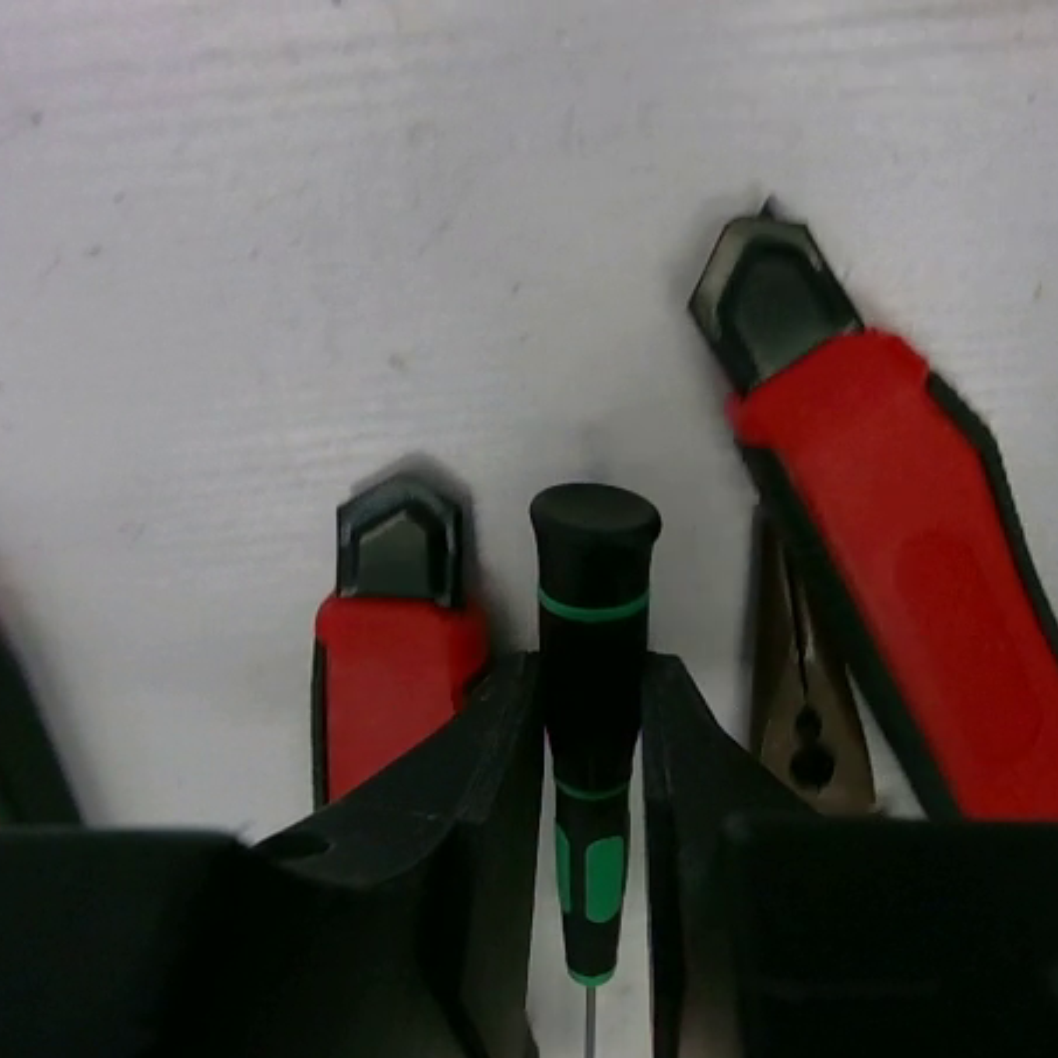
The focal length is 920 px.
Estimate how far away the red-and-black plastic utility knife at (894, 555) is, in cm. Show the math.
Physical size ≈ 3.0 cm
Edge pixels: (815, 598), (1009, 495)
Size in pixels = √((1009 - 815)² + (598 - 495)²) = 220 px
Distance = focal length · physical size / size in pixels = 920 · 3.0 / 220 = 12.5 cm
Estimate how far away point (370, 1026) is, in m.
0.06
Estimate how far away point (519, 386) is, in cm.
13.5
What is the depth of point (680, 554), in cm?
14.8
